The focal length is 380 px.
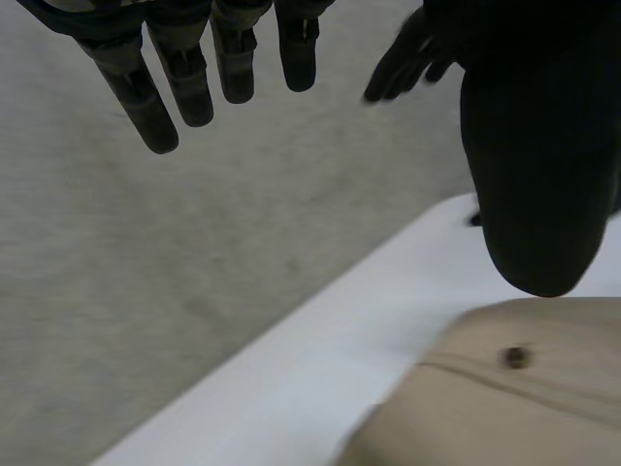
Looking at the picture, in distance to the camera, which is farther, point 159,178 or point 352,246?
point 352,246

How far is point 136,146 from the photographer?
591mm

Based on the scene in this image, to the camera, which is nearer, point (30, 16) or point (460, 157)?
point (30, 16)

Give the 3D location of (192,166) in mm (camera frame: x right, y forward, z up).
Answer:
(-198, 633, 116)

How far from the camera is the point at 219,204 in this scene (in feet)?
2.141

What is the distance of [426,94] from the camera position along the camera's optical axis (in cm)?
93.1

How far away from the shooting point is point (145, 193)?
593 millimetres

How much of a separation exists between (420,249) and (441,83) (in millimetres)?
518

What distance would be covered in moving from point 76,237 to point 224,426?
33.8 cm

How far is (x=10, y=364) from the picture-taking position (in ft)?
1.624

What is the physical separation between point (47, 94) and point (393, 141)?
65.2cm

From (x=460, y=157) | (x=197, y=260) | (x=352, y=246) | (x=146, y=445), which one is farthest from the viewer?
(x=460, y=157)

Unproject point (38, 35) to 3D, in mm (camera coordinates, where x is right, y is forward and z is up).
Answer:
(-389, 538, 286)

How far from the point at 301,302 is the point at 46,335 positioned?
398 millimetres

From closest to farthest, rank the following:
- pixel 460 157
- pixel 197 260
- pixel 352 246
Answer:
pixel 197 260
pixel 352 246
pixel 460 157

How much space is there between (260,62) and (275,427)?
0.616 m

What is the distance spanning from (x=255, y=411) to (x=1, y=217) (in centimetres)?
41.9

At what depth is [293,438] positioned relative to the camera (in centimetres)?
36.5

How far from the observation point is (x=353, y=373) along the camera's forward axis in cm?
41.9

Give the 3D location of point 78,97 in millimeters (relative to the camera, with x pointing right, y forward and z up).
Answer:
(-344, 556, 204)

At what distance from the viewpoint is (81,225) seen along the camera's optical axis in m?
0.546

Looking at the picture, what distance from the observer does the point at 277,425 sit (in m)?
0.397
